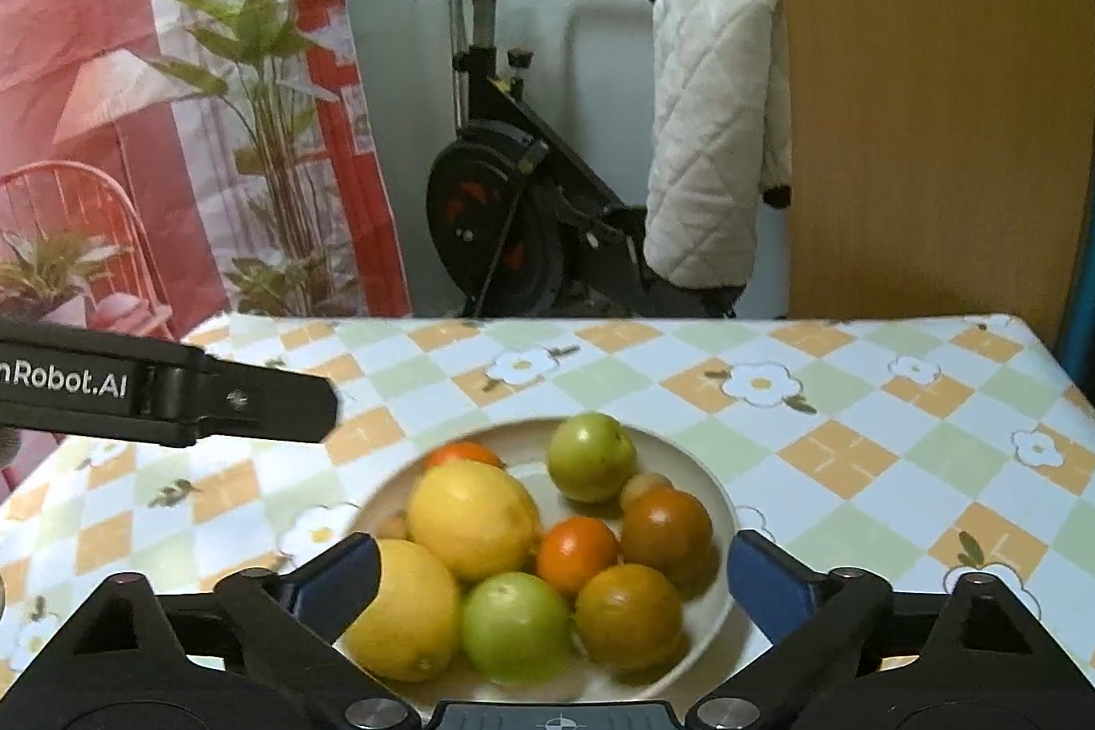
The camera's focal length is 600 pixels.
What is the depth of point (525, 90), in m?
1.42
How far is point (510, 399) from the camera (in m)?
0.43
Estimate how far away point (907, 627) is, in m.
0.07
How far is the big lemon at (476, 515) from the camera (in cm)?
27.0
